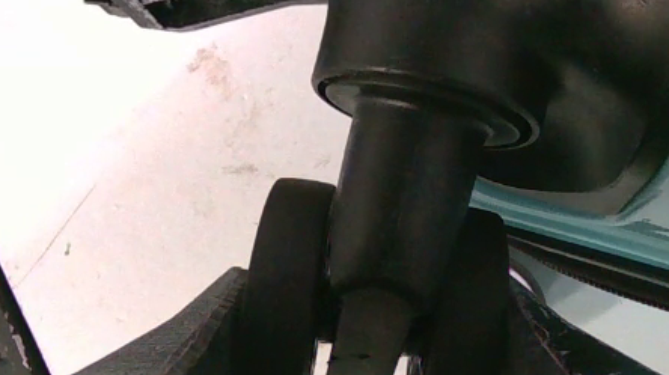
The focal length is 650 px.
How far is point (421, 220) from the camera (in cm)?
11.1
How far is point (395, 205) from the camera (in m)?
0.11
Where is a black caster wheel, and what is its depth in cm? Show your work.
Location: (279, 323)
Endpoints: (245, 296), (326, 314)
Apparent size = sqrt((326 - 245)^2 + (314 - 296)^2) = 83 px
Physical size: about 1.5 cm
Distance = focal length * physical size / apparent size = 650 * 1.5 / 83 = 11.7 cm
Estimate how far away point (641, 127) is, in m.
0.11
